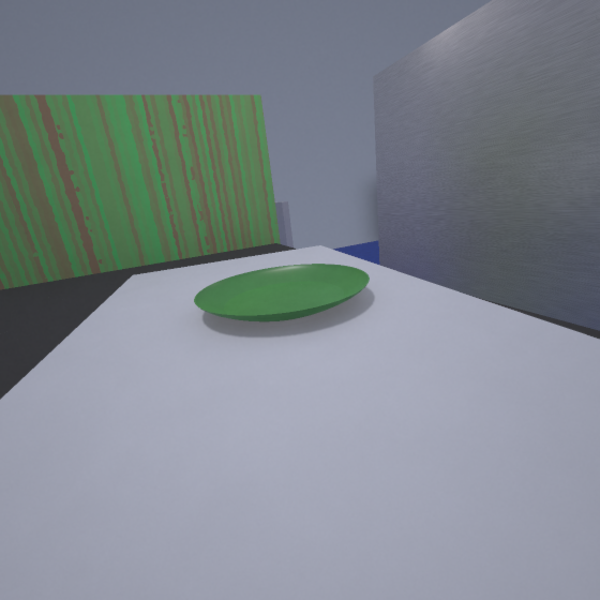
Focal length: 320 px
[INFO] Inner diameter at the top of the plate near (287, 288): 18.8cm
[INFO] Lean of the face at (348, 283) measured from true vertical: 62°
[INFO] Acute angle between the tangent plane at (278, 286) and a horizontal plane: 2°
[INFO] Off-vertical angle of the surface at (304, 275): 64°
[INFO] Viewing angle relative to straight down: 72°
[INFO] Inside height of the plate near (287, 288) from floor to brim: 1.7cm
